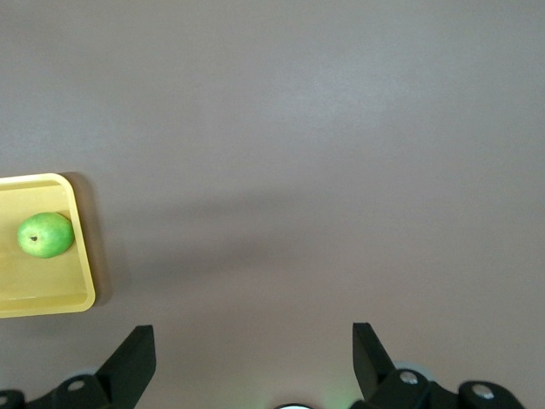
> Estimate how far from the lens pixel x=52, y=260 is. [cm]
63.2 centimetres.
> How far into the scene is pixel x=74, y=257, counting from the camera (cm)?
62.9 centimetres.
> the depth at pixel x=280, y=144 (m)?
0.574 metres.
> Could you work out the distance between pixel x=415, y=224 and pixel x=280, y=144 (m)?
0.275 metres.
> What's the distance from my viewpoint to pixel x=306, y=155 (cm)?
57.5 centimetres.
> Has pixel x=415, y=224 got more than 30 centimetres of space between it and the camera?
Yep.
